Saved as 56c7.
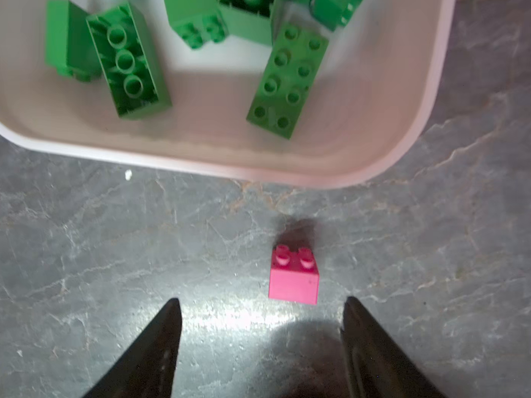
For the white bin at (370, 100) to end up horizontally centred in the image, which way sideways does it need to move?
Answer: Left.
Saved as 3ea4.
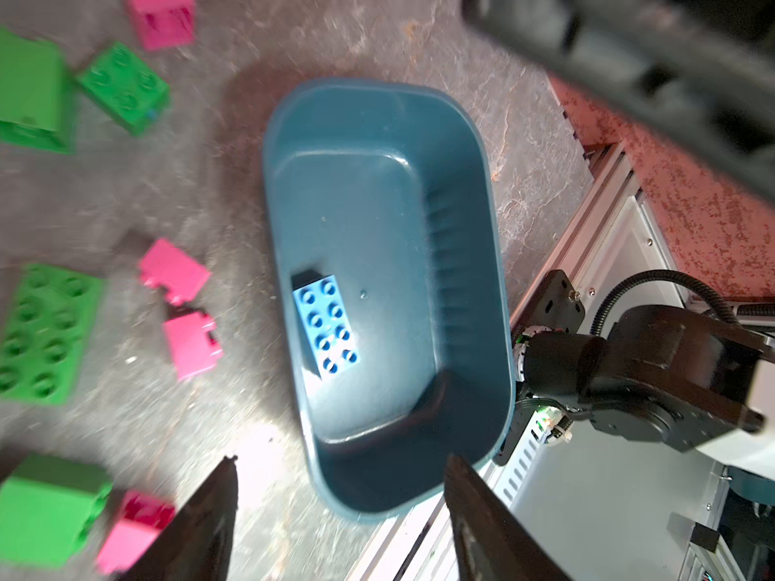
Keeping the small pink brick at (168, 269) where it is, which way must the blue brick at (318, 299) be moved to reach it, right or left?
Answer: Left.
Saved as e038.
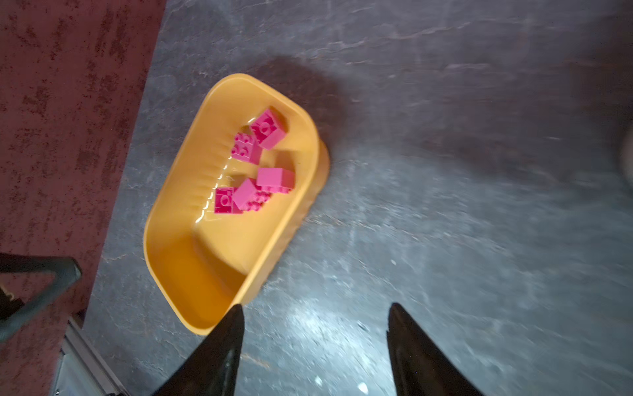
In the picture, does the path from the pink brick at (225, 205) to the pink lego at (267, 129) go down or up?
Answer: Up.
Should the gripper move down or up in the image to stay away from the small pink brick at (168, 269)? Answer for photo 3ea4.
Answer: Down.
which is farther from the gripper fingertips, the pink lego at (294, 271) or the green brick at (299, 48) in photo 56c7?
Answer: The green brick.
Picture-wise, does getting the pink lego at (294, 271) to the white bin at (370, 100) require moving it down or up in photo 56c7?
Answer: Up.
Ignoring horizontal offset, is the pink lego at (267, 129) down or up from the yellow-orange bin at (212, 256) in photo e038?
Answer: Up.
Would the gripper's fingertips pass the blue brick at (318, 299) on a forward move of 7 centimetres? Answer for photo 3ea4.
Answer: No.
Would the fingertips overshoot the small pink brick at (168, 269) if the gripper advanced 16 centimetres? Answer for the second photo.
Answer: Yes.
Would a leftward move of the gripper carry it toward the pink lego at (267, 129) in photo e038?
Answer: Yes.
